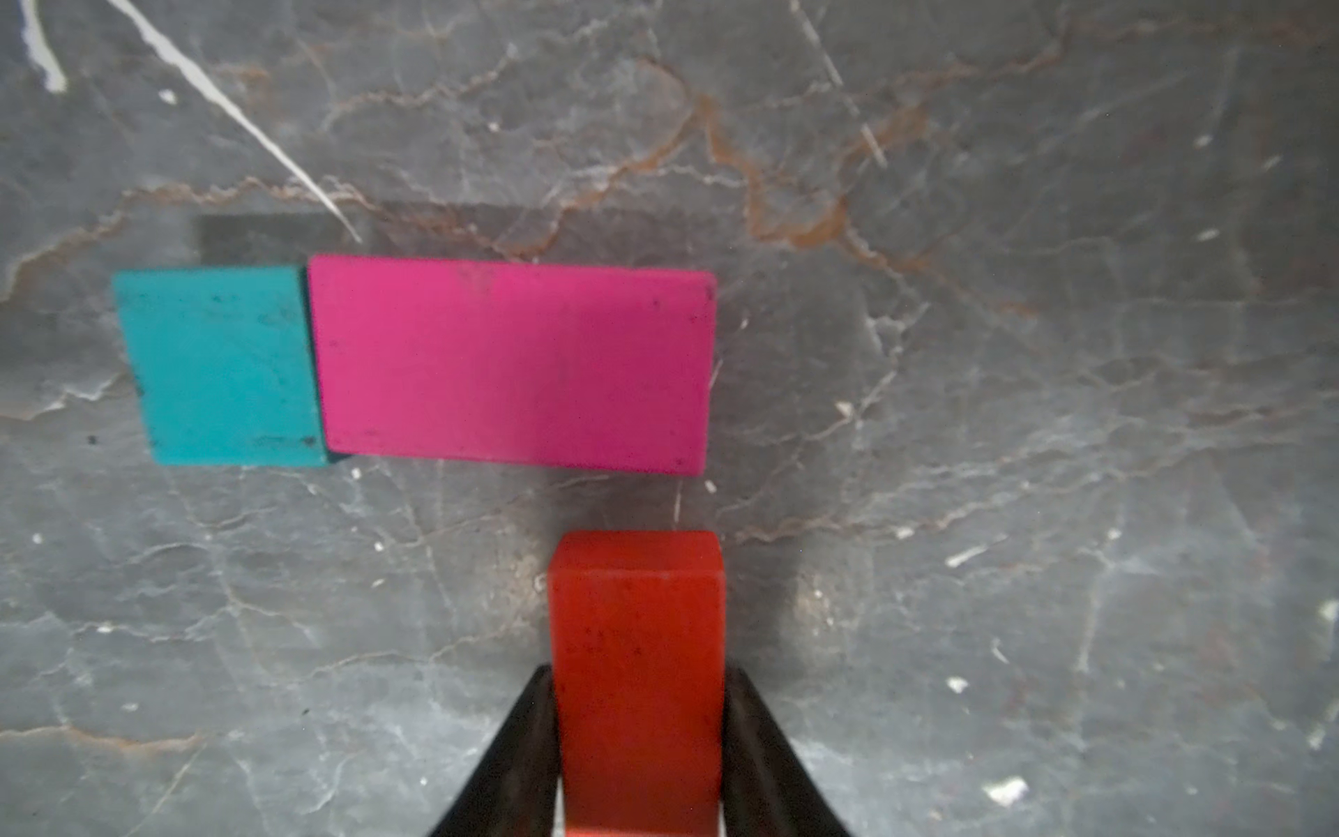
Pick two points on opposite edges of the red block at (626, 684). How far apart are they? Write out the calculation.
Real span ~ 2.8 cm
Edge pixels: (555, 684), (723, 684)
Apparent span = 723 - 555 = 168 px
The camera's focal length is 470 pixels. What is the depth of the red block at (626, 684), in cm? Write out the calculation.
Distance = focal length * real span / apparent span = 470 * 2.8 / 168 = 7.8 cm
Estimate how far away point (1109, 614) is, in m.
0.089
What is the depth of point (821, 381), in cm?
8.3
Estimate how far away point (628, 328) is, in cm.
6.8
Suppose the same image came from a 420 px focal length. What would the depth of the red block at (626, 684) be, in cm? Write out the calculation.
Distance = focal length * real span / apparent span = 420 * 2.8 / 168 = 7.0 cm
